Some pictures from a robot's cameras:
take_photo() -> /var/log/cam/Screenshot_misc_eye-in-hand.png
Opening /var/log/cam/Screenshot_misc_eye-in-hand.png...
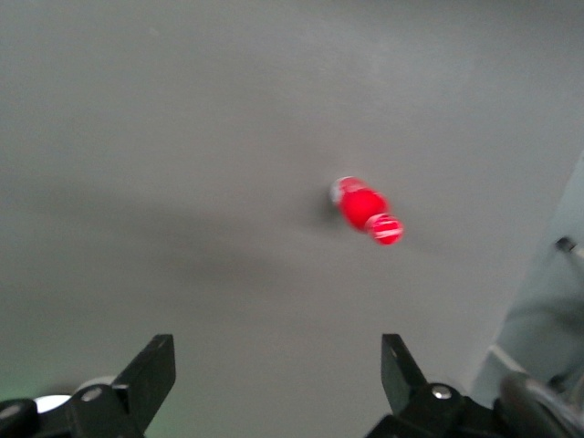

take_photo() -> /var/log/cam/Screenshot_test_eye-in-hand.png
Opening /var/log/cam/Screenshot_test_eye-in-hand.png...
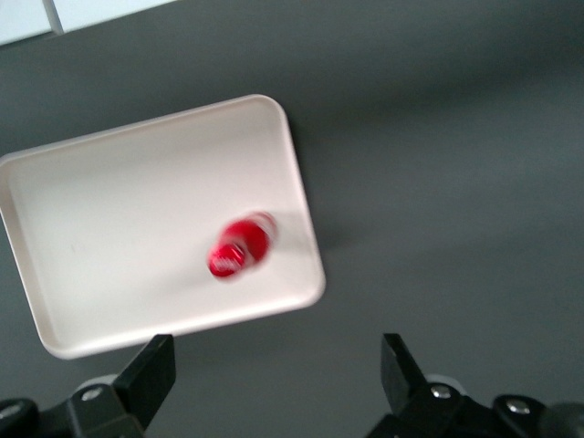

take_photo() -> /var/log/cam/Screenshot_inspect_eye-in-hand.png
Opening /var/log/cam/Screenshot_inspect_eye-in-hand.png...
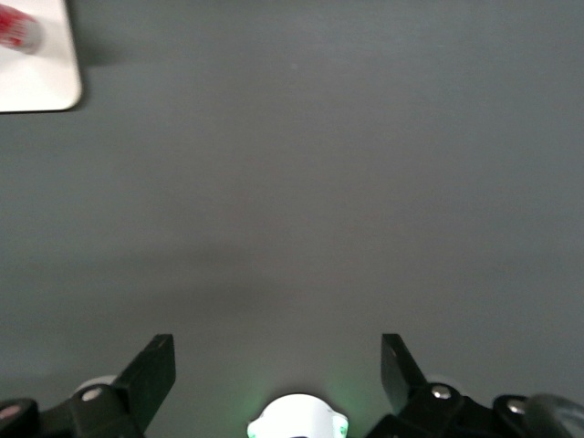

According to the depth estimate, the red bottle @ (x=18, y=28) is 46.4 centimetres from the camera.
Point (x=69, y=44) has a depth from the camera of 47.5 centimetres.
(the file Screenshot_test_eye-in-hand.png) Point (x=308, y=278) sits 42.7 centimetres from the camera.
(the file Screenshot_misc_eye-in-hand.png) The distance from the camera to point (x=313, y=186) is 51.0 centimetres.
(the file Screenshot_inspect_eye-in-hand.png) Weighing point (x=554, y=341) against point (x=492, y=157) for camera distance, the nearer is point (x=492, y=157).
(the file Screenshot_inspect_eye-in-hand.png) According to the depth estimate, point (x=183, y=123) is 51.2 centimetres from the camera.
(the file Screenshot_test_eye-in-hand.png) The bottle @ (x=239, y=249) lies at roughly 28.9 centimetres from the camera.
